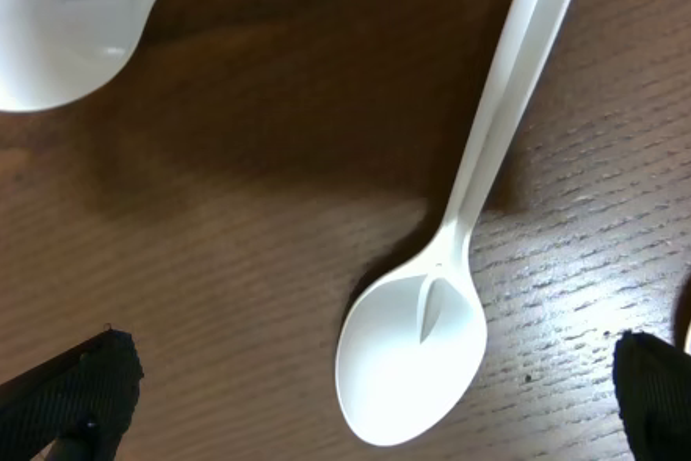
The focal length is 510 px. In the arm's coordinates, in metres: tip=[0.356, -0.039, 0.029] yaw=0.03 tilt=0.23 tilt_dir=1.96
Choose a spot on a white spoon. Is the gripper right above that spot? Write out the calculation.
White spoon: pixel (409, 352)
Where the gripper would land: (378, 278)
Offset right in the image ~ 0.009 m
Offset up in the image ~ -0.020 m
Image right, in the arm's axes = (cos(yaw), sin(yaw)) = (cos(0.03), sin(0.03)) = (1.000, 0.030)
Image up, in the arm's axes = (-sin(yaw), cos(yaw)) = (-0.030, 1.000)
Move = offset right * image right + offset up * image up = 0.009 * (1.000, 0.030) + (-0.020) * (-0.030, 1.000) = (0.010, -0.020) m
New position = tip + move = (0.356, -0.039) + (0.010, -0.020) = (0.366, -0.059) m
Distance to move = sqrt(0.010**2 + (-0.020)**2) = 0.022 m
Lined up (within 0.02 m)? 0.022 >= 0.02, so no
